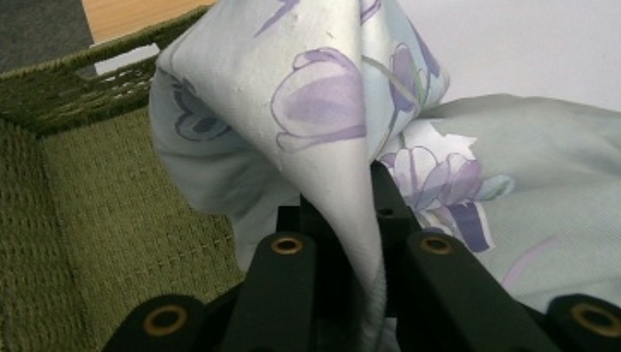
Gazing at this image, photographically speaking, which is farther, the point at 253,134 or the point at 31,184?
the point at 31,184

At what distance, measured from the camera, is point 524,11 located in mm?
462

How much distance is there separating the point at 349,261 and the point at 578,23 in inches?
21.41

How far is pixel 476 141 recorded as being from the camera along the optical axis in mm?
160

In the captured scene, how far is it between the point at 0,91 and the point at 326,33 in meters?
0.367

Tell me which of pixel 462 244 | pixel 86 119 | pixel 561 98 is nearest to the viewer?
pixel 462 244

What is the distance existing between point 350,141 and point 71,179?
1.366ft

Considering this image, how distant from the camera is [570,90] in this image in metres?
0.451

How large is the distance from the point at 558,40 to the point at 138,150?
0.519m

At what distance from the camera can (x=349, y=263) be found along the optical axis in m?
0.085

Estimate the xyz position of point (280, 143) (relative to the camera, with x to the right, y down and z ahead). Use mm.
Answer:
(-7, -8, 86)

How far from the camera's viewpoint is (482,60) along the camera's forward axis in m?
0.451

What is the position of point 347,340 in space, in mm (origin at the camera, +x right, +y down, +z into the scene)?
(8, 38, 87)

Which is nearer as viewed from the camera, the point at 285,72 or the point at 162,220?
the point at 285,72

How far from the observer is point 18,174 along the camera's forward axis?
34.9 centimetres

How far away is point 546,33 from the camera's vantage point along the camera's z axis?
0.460m

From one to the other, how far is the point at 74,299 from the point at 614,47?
0.684 meters

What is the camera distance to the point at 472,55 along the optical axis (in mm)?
451

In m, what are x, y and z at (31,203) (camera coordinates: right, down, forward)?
(-0.273, 0.027, 0.356)

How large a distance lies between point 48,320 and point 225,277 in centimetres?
15.8

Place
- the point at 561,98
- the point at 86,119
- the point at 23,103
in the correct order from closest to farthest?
the point at 23,103 → the point at 86,119 → the point at 561,98

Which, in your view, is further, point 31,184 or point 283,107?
point 31,184

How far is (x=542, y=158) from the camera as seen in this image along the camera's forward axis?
15.7cm
